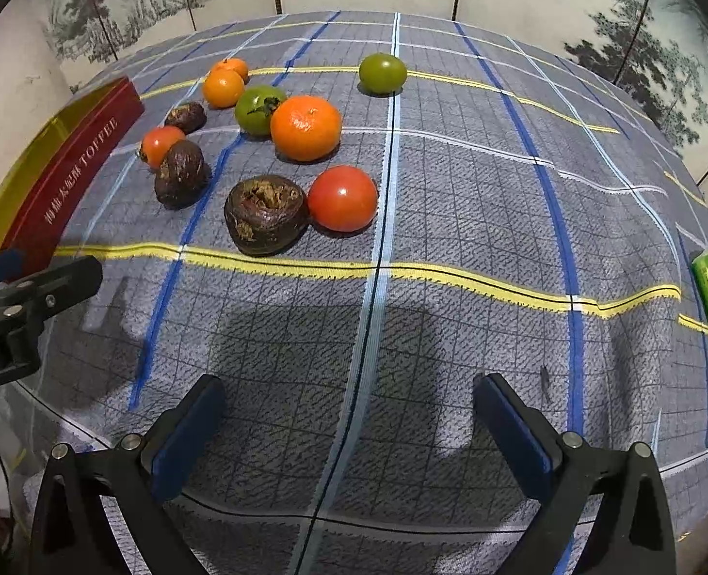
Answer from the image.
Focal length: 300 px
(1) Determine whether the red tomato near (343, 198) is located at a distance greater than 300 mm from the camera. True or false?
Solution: false
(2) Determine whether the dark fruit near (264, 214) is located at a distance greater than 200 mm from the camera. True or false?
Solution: false
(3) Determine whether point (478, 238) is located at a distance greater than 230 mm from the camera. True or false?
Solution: false
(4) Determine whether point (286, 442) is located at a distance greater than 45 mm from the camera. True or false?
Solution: true
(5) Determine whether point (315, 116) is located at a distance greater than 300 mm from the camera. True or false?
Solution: false
